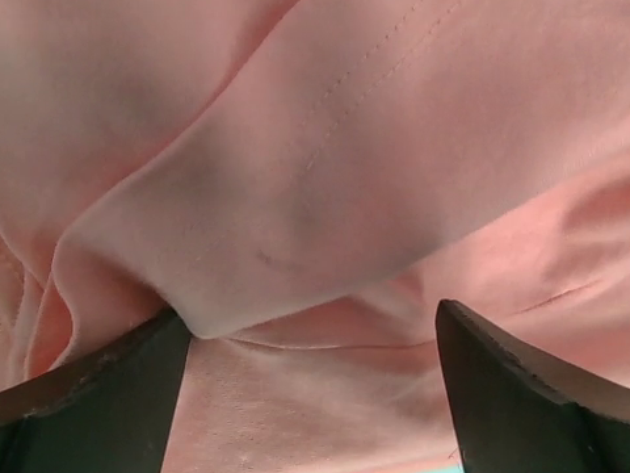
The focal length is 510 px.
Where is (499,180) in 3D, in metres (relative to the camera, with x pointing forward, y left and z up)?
(0.129, -0.046, 0.014)

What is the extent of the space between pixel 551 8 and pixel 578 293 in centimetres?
8.6

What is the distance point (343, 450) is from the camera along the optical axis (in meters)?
0.17

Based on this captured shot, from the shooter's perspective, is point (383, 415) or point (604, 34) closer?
point (604, 34)

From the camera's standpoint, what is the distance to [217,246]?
129 mm

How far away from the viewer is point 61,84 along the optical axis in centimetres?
11.2

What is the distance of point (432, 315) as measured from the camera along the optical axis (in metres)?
0.15

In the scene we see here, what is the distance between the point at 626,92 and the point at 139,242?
122mm

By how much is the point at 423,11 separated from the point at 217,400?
0.401 ft

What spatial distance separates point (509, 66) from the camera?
0.400ft

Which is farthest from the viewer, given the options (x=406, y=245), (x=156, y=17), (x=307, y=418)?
(x=307, y=418)

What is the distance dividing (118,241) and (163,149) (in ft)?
0.08

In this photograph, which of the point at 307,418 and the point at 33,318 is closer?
the point at 33,318

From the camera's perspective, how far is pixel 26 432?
0.218 ft

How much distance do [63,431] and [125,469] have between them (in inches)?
1.15

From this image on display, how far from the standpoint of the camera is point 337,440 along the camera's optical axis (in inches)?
6.58

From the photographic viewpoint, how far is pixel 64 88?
0.368ft

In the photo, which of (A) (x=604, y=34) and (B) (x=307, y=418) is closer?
(A) (x=604, y=34)

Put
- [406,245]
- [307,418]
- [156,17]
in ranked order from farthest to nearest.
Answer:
[307,418] → [406,245] → [156,17]

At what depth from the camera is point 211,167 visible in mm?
122

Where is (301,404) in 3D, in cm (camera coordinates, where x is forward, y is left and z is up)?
(16.1, 0.4, -5.3)

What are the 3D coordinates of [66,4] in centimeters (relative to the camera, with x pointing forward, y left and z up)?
(10.6, 5.1, 4.8)
